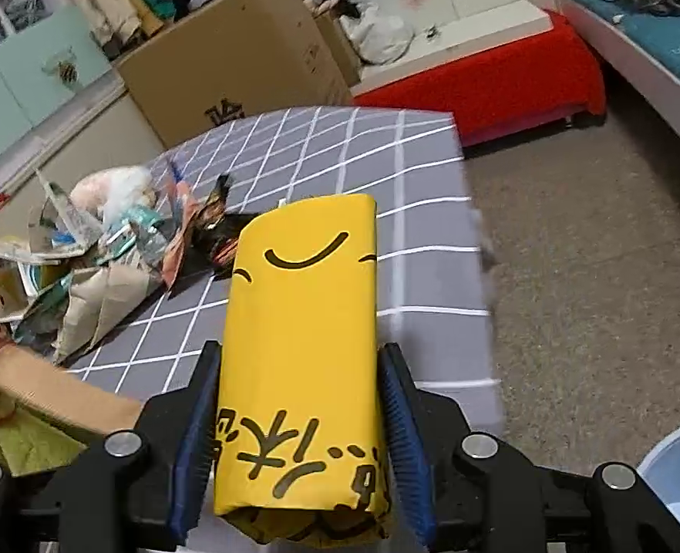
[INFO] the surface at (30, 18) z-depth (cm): 95.3
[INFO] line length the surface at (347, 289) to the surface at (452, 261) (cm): 10.0
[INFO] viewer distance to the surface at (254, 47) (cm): 99.2
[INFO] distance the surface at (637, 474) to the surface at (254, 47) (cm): 110.8
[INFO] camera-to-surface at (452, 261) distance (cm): 19.8
